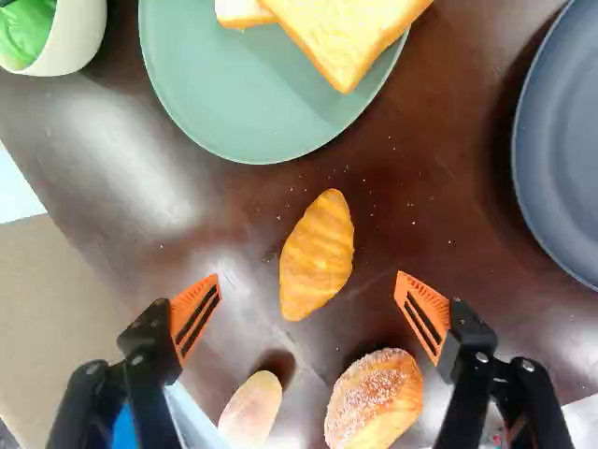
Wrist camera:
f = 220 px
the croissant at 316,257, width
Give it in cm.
Best guess: 6.6 centimetres.
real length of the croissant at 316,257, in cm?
I make the croissant at 316,257 about 10.7 centimetres.
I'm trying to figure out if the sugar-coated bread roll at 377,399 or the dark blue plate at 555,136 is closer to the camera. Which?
The closer one is the dark blue plate.
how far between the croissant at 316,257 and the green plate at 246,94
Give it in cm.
The distance is about 17.0 centimetres.
